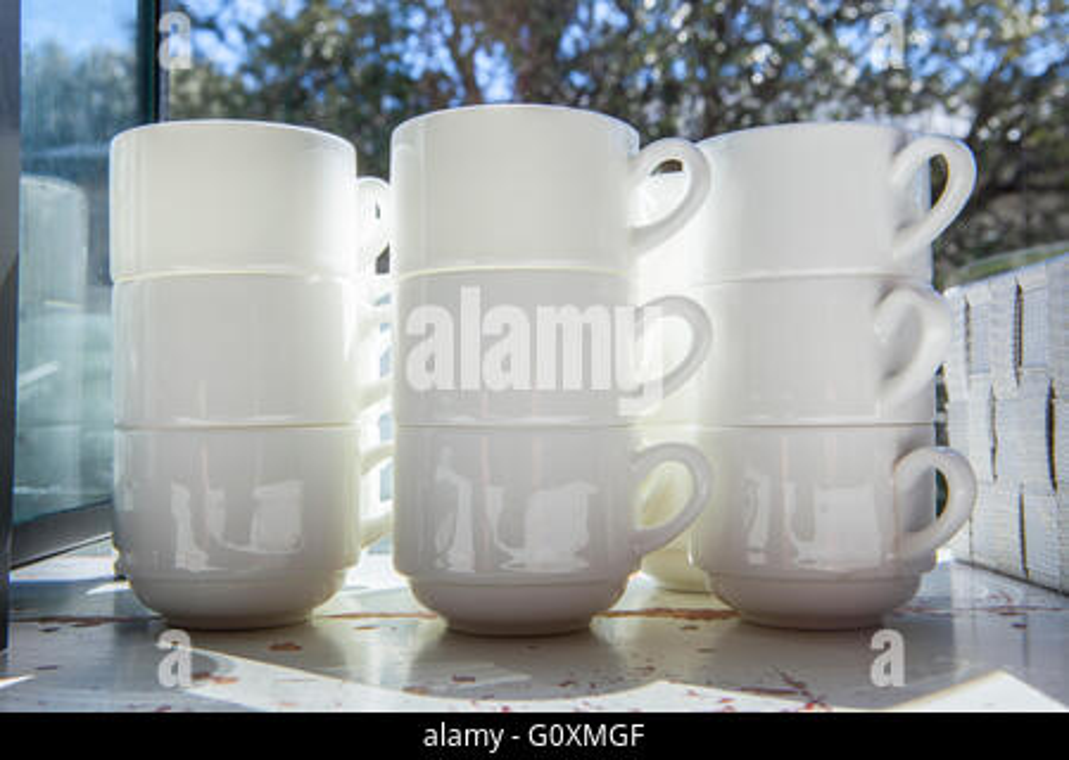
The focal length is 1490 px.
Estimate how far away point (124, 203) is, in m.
0.522
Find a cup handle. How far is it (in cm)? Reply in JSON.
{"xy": [927, 338], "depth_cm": 50.7}
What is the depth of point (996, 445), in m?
0.627
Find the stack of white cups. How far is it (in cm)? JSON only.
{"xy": [526, 362], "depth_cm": 49.1}
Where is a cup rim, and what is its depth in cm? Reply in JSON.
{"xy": [516, 108], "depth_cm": 50.0}
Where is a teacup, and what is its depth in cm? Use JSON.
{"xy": [528, 188], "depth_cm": 49.6}
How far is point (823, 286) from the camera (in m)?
0.512
